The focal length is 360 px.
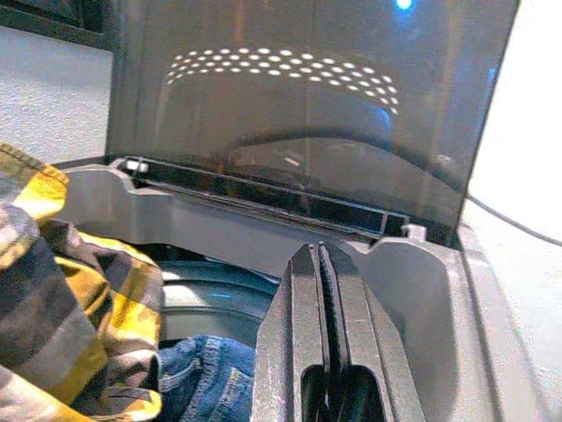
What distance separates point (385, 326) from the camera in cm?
7.5

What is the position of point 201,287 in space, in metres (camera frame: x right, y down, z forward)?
(-0.097, 0.099, 0.434)

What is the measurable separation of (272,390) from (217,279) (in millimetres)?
379

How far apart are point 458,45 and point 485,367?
0.878ft

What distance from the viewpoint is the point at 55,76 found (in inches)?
22.32

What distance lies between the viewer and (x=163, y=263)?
43.8 cm

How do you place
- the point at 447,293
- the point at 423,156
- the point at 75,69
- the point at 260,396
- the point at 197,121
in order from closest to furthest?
the point at 260,396, the point at 447,293, the point at 423,156, the point at 197,121, the point at 75,69

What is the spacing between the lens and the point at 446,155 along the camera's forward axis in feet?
1.071

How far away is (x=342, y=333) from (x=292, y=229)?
11.57 inches

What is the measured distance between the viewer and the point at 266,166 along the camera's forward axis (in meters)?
0.400

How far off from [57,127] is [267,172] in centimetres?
40.5

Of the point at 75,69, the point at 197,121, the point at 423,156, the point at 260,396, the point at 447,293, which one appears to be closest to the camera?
the point at 260,396

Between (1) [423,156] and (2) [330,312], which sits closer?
(2) [330,312]

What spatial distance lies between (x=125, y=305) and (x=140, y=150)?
214 millimetres

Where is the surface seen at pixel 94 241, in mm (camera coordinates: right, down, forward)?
(-180, 34, 342)

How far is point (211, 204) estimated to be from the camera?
1.336 ft

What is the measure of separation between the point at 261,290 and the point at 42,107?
0.456m

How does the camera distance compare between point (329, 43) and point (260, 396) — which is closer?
point (260, 396)

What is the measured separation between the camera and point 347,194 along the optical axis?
368mm

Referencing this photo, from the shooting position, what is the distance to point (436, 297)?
265mm

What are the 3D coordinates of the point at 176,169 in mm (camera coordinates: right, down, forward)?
(-129, -45, 441)

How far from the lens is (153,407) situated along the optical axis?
24.2cm

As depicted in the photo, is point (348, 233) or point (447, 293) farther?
point (348, 233)
